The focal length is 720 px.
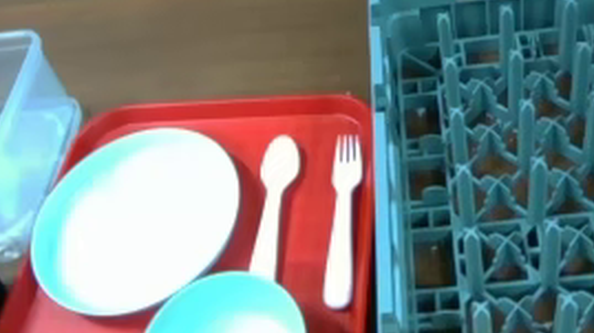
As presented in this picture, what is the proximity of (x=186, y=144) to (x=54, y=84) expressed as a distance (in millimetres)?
145

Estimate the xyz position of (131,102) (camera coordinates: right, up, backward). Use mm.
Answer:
(-167, 67, -751)

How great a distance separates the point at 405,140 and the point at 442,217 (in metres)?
0.081

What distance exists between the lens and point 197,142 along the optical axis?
0.663 metres

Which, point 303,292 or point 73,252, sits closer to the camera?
point 303,292

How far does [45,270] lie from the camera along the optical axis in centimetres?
62.6

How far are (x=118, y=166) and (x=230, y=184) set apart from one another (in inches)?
4.77

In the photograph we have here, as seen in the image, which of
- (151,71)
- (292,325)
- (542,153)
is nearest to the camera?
(292,325)

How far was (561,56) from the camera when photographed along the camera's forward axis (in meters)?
0.613

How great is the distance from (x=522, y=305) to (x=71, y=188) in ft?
1.336

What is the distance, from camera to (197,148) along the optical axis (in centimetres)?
66.3

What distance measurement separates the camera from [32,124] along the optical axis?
0.664 meters

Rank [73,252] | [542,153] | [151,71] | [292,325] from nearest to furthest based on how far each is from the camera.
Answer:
1. [292,325]
2. [542,153]
3. [73,252]
4. [151,71]

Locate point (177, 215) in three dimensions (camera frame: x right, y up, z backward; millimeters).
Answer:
(-101, -41, -637)

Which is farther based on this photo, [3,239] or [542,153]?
[3,239]

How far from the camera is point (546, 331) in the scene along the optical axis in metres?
0.491

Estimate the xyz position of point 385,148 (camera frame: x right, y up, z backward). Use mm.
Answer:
(64, 13, -510)

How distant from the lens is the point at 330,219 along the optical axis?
23.60 inches

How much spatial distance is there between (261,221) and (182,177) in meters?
0.095

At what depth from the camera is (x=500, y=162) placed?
1.917 ft

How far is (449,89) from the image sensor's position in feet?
1.991

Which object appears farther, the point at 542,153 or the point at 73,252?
the point at 73,252

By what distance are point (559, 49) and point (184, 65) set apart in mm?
384
